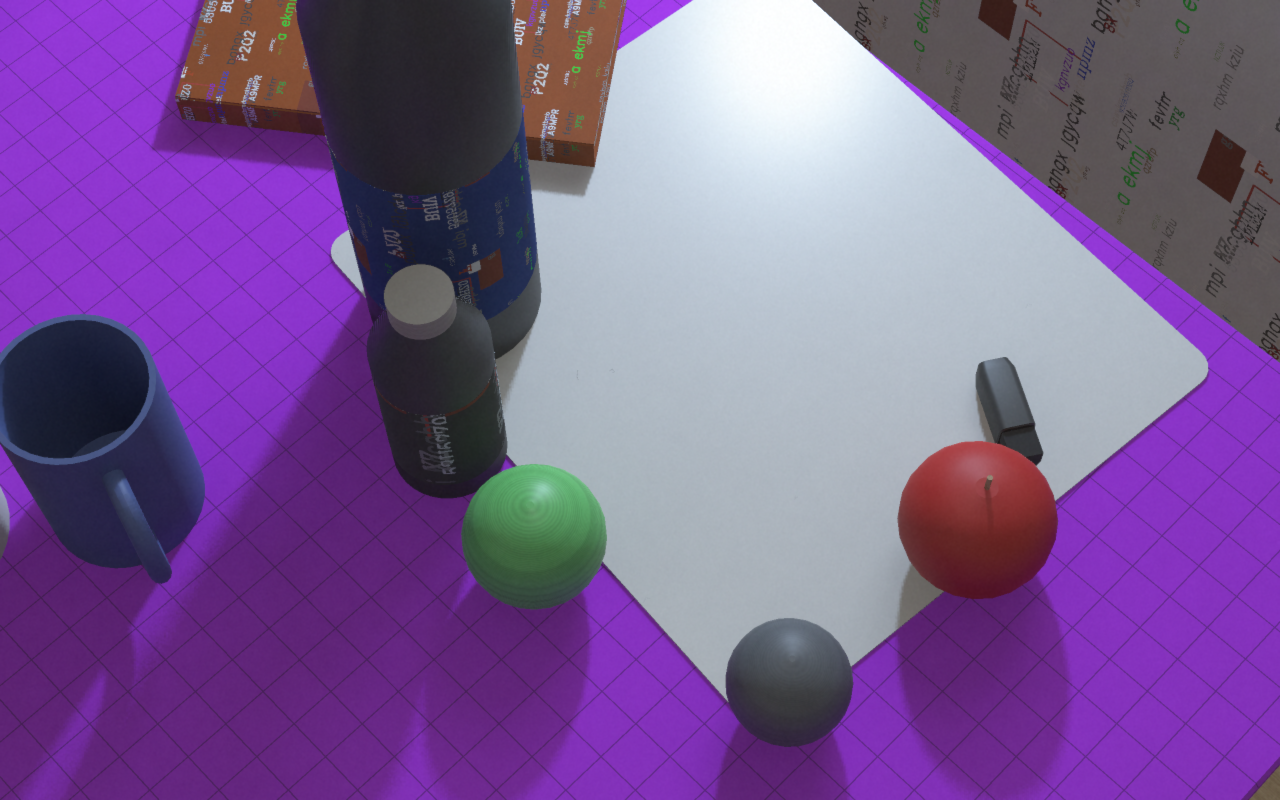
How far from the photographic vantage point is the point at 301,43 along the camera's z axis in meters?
1.114

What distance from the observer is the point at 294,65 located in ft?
3.631

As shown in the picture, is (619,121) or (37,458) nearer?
(37,458)

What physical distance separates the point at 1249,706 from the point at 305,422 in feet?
1.532

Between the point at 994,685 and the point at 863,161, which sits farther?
the point at 863,161

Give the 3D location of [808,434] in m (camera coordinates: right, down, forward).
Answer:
(0.082, 0.017, 1.020)

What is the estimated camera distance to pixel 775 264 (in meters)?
1.067

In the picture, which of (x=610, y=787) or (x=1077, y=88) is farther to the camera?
(x=1077, y=88)

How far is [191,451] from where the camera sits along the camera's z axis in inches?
38.87

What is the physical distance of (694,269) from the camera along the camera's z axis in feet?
3.497

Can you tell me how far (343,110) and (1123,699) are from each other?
0.438m

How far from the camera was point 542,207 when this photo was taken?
3.560 ft

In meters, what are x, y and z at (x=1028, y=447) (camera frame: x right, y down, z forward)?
(0.185, 0.023, 0.996)

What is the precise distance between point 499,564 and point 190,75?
0.347 meters

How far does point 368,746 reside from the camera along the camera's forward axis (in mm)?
949

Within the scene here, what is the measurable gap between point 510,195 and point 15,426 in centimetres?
24.8

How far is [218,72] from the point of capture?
110.5 centimetres
